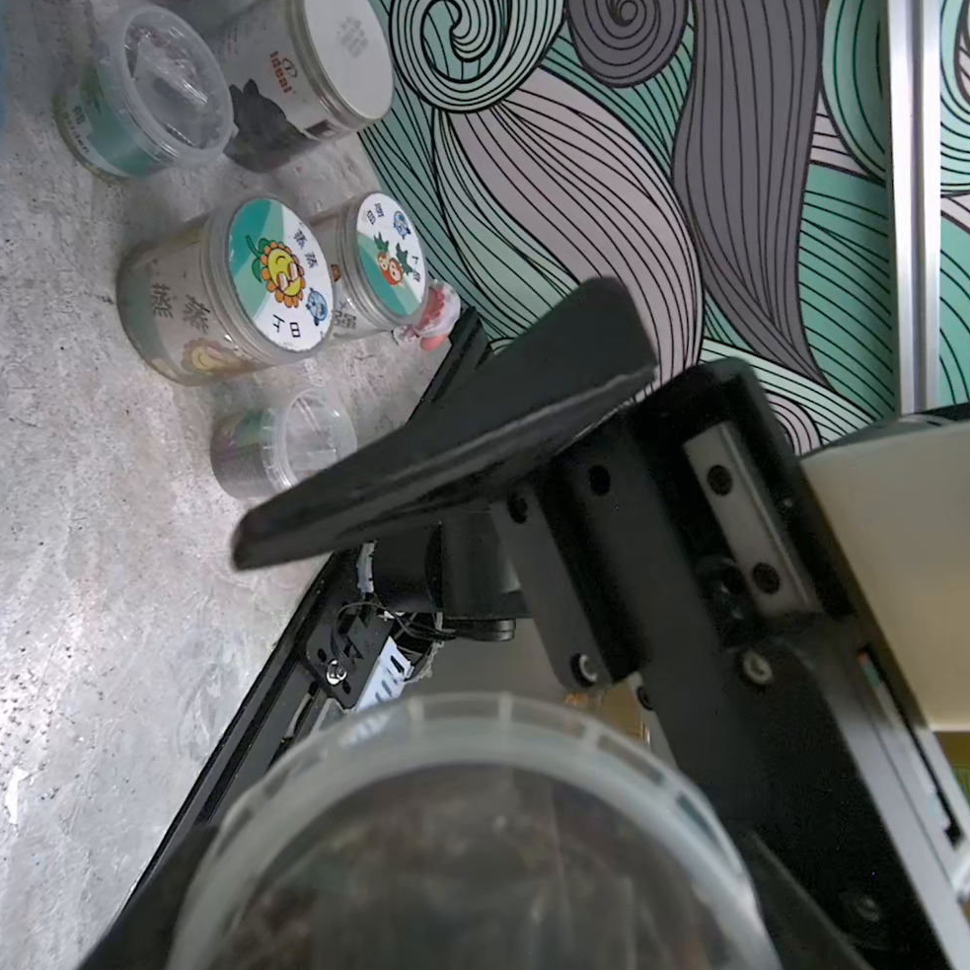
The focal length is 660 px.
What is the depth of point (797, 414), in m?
0.674
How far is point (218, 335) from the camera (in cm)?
33.8
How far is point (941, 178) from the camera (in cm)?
51.7
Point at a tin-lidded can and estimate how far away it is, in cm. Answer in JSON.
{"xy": [222, 290], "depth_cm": 32.3}
